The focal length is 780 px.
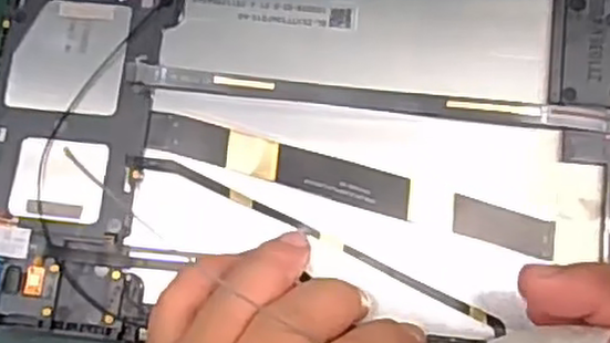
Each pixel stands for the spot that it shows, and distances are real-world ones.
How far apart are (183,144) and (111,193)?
0.098ft

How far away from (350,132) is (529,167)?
0.06 metres

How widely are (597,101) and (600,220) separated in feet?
0.13

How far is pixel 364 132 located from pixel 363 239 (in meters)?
0.04

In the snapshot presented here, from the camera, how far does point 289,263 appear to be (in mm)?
246

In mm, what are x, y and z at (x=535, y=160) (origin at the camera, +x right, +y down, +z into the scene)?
(78, -4, 264)

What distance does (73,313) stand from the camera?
0.27 m

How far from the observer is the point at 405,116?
0.881ft

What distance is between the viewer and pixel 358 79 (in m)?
0.27

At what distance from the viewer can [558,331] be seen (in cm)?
21.1

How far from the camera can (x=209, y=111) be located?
276 mm

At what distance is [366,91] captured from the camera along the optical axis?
27.2 cm

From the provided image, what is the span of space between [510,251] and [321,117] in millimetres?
78

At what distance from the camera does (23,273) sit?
0.27 m

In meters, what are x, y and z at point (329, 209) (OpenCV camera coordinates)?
(0.008, 0.013, 0.266)

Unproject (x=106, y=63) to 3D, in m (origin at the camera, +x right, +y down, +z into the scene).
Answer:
(-0.071, -0.039, 0.281)

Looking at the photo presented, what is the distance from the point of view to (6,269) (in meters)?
0.27

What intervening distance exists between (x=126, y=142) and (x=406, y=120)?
98 millimetres
